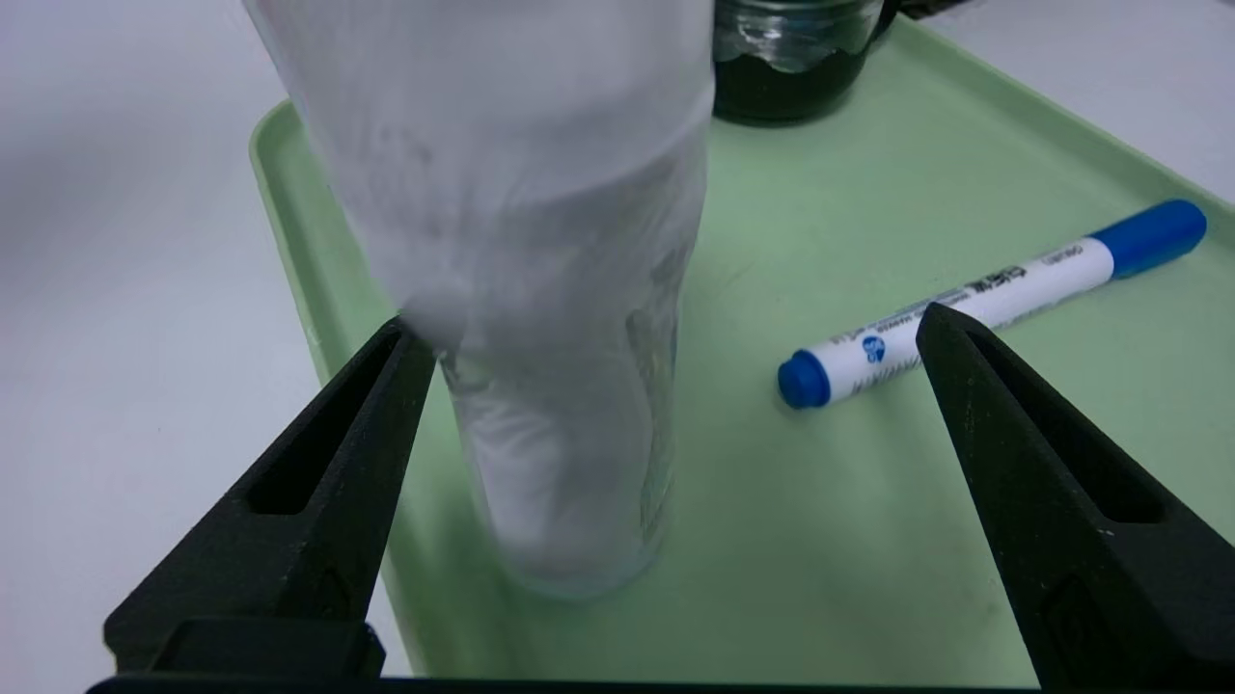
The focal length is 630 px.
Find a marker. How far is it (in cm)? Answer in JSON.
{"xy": [851, 362], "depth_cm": 16.6}
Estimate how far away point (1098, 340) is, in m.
0.197
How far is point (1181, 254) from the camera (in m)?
0.197
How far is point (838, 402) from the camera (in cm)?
18.3
